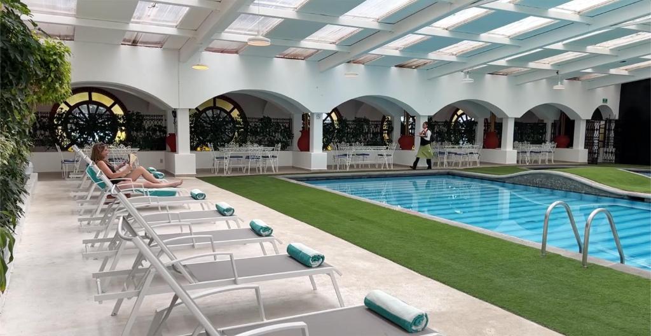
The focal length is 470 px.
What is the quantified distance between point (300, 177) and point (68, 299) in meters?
10.3

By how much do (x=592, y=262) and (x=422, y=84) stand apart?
13265mm

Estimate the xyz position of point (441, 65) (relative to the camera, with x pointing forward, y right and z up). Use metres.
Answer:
(17.08, 4.18, 3.67)

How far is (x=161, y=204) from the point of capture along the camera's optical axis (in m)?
6.61

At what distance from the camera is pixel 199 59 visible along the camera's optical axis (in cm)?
1343

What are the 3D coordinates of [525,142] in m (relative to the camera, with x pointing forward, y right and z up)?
(21.86, 9.22, 1.16)

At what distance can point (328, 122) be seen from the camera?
1861 cm

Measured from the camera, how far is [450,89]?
1819cm

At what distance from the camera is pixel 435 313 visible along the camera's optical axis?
355 cm

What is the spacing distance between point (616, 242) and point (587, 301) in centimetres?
162

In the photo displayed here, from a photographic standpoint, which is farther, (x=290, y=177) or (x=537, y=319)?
(x=290, y=177)

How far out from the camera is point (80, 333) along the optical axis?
10.2 feet

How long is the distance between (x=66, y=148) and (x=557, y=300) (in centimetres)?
1553

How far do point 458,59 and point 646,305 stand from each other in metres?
12.7

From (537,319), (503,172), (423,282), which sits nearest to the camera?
(537,319)

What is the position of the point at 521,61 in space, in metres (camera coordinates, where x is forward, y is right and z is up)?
(16.23, 6.71, 3.65)

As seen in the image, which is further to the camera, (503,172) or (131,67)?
(503,172)

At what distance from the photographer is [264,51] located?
45.9 feet

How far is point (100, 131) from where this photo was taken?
51.6ft

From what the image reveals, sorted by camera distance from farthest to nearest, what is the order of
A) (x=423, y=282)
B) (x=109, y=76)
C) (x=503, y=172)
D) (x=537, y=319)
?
(x=503, y=172) → (x=109, y=76) → (x=423, y=282) → (x=537, y=319)

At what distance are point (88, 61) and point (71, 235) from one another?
815cm

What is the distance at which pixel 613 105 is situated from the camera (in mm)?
22047

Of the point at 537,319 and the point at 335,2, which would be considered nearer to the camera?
the point at 537,319
